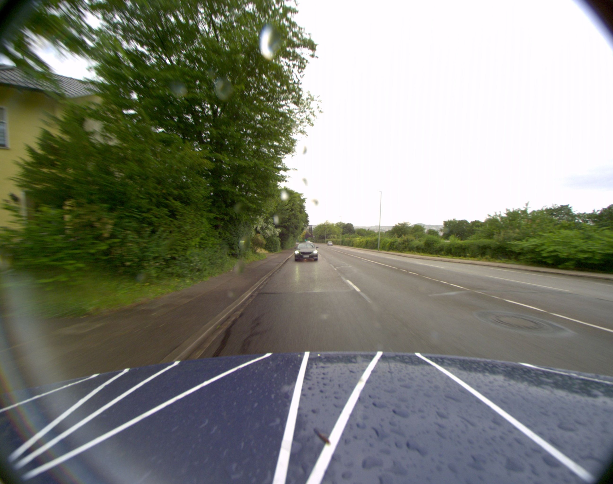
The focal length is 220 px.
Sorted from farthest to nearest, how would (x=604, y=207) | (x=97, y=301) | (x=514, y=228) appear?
(x=604, y=207) > (x=514, y=228) > (x=97, y=301)

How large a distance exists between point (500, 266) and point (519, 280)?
6.96 m

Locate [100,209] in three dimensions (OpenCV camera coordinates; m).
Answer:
(-4.95, -0.82, 5.14)

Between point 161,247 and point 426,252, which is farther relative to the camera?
point 426,252

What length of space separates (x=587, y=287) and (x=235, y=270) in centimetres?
1358

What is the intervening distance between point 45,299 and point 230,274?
578 centimetres

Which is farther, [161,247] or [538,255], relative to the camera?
[538,255]

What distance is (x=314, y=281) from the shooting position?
350 inches

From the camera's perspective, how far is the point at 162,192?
5.90m

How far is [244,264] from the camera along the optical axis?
13289 mm

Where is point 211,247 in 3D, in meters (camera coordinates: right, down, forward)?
(-4.13, 0.12, 9.26)

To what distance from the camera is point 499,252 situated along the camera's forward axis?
1707 cm

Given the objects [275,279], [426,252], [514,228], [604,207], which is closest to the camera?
[275,279]

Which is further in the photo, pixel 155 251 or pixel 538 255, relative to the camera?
pixel 538 255

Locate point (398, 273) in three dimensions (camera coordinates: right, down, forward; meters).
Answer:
(3.82, 1.22, 9.08)

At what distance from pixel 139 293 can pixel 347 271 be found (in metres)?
7.39

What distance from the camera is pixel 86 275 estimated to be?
5.26 metres

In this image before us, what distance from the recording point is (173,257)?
22.0 ft

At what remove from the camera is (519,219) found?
68.7 ft

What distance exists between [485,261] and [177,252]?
1956 centimetres

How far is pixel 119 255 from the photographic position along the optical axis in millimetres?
5339

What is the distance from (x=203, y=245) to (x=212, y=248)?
0.88 m

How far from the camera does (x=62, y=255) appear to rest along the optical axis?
4665 mm
